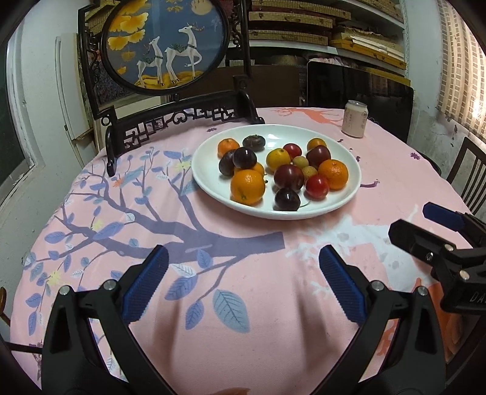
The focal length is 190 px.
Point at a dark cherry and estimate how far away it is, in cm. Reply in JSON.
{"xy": [243, 156], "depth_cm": 21.4}
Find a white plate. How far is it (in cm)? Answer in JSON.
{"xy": [279, 136], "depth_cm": 36.4}
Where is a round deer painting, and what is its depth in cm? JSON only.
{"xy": [155, 44], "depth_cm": 27.9}
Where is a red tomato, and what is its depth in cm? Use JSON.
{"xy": [316, 185], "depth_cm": 21.7}
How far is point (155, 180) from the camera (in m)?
0.29
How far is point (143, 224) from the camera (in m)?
0.22
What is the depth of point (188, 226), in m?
0.21
